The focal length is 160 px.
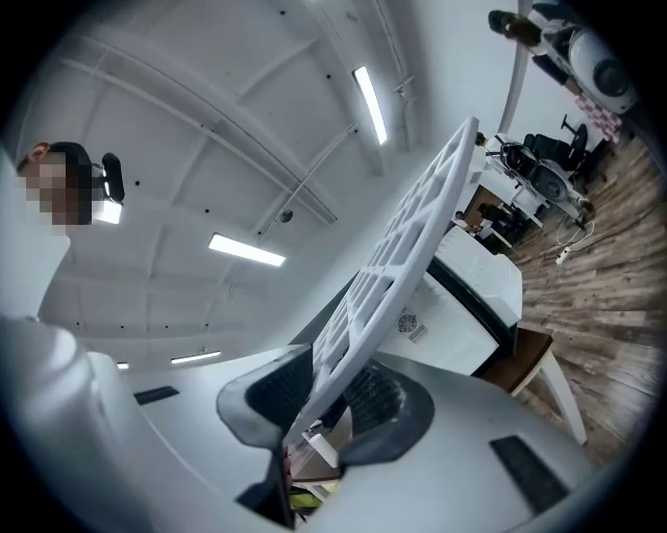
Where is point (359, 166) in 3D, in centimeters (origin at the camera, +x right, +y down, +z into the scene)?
(54.8, -204.8, 281.9)

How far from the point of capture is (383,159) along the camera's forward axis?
8.962ft

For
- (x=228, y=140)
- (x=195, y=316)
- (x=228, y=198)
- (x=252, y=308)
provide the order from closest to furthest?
(x=228, y=140) < (x=228, y=198) < (x=195, y=316) < (x=252, y=308)

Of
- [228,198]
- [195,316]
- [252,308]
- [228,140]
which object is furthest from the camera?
[252,308]

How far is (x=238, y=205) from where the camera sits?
2.104m

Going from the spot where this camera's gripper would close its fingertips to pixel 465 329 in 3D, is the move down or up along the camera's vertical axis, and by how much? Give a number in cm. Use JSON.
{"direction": "down", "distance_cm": 20.9}

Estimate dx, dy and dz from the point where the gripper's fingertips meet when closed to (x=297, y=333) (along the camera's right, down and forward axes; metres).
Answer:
(-0.791, 1.488, 3.367)

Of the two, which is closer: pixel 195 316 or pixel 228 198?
pixel 228 198

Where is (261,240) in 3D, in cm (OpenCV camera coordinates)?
(-125.1, -47.5, 263.1)

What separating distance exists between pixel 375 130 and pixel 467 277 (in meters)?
2.382

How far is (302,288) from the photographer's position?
11.664 ft

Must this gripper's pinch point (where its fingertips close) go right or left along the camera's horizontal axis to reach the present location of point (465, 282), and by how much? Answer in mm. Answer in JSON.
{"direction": "right", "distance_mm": 422}

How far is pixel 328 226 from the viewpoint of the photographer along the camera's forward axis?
3.501 m

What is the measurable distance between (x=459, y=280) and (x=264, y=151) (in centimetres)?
228.1

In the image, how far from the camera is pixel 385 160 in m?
2.820

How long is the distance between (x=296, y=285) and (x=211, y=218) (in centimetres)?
226.2

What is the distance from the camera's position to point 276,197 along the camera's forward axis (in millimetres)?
2441

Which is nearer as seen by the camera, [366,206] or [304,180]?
[304,180]

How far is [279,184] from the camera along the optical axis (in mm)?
2124

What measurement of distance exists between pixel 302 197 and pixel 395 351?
2649 millimetres

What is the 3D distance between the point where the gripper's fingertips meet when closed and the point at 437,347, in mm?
732

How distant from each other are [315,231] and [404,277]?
352.3cm

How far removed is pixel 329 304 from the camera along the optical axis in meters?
3.372

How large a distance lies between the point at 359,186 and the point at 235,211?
255.8 centimetres

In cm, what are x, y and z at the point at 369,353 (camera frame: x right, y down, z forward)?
(1.8, 4.0, 6.7)

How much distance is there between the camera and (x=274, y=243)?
2.959 meters
